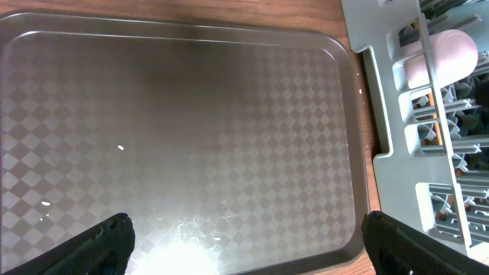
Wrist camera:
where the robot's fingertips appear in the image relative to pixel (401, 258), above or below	above
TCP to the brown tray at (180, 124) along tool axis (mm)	183
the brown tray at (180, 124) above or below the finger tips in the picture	above
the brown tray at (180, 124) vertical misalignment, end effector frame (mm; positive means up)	-36
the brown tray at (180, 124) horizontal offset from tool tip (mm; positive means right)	-73
